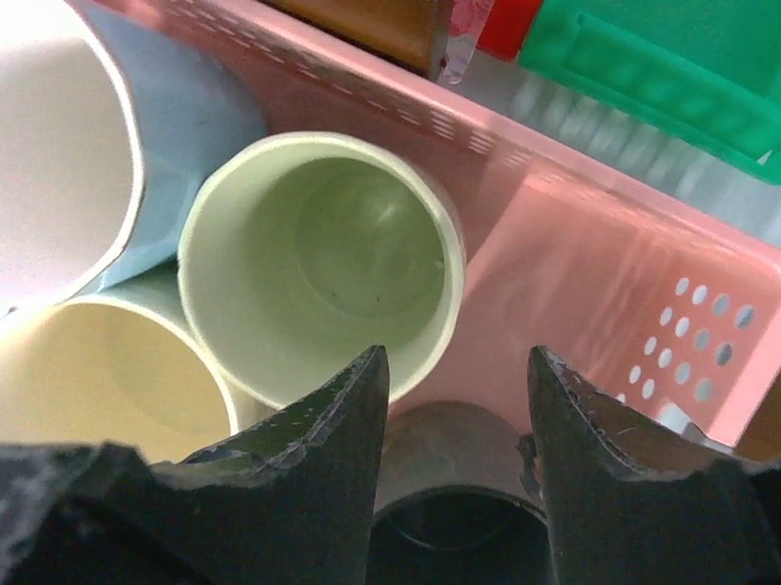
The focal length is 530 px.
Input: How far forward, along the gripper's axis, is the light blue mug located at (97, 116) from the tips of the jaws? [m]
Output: 0.048 meters
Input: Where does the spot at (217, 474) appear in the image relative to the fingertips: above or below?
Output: below
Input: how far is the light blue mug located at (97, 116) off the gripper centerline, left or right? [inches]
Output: 3.9 inches left
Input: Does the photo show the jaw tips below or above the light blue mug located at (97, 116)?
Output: below
